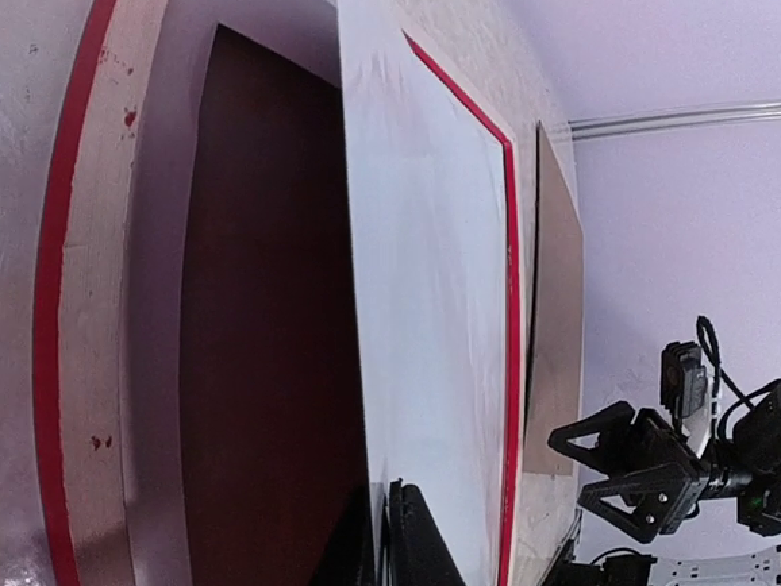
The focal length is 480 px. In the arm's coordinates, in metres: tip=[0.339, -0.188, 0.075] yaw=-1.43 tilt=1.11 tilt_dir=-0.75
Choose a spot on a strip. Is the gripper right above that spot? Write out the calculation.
Strip: pixel (60, 181)
Where the gripper would land: (198, 455)
Error right in the image ≈ -0.047 m
Error up in the image ≈ 0.075 m
Image right, in the arm's axes = (cos(yaw), sin(yaw)) = (cos(-1.43), sin(-1.43)) = (0.140, -0.990)
Image up, in the arm's axes = (-sin(yaw), cos(yaw)) = (0.990, 0.140)
Move = error right × image right + error up × image up = -0.047 × (0.140, -0.990) + 0.075 × (0.990, 0.140) = (0.068, 0.057) m
New position = tip + move = (0.339, -0.188) + (0.068, 0.057) = (0.407, -0.131) m
Distance to move = √(0.068² + 0.057²) = 0.089 m
Lined up (within 0.02 m)? 0.089 ≥ 0.02, so no
